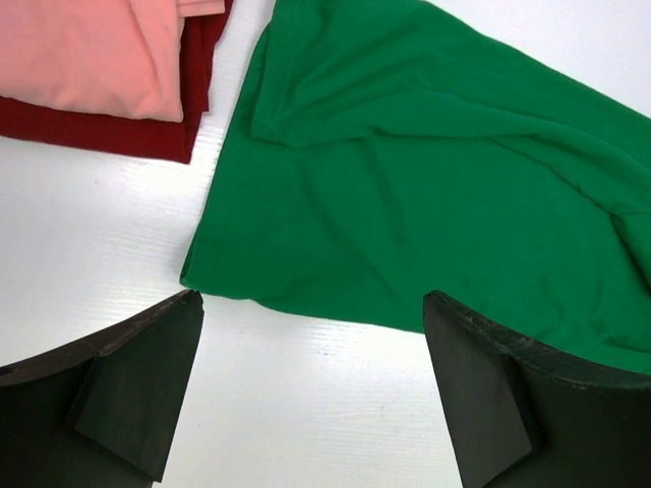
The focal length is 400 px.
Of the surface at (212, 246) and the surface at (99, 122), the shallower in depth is the surface at (99, 122).
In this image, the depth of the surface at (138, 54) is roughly 25.3 cm.
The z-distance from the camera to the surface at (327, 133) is 32.2 cm.
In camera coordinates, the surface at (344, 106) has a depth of 32.2 cm.
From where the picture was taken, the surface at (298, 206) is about 33.1 cm away.
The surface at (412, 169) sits 34.7 cm from the camera.
